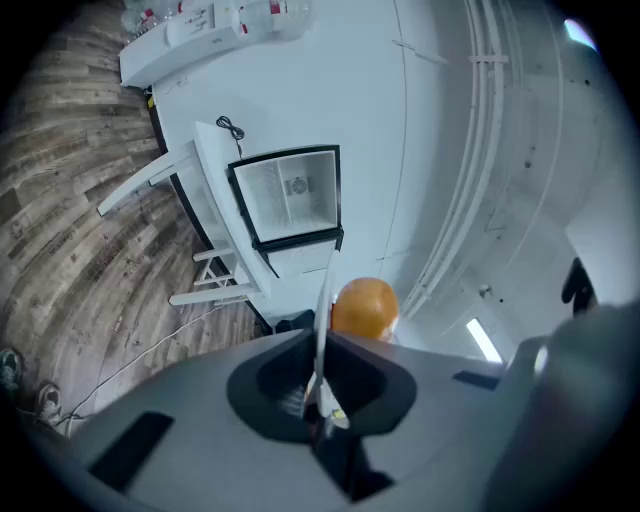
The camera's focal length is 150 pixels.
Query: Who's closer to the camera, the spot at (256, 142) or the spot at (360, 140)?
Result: the spot at (256, 142)
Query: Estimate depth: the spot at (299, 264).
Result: 978 mm
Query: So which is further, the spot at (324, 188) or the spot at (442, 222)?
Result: the spot at (442, 222)
